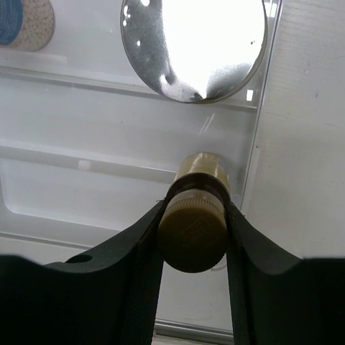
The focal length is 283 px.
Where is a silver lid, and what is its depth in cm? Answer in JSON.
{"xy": [194, 43], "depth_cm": 10.9}
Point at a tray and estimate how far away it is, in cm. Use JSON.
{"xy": [85, 193], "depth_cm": 30.7}
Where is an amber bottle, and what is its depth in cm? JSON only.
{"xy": [194, 223], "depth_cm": 11.3}
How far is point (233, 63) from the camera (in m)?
0.110
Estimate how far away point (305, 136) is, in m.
0.276
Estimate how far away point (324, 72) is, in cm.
25.4
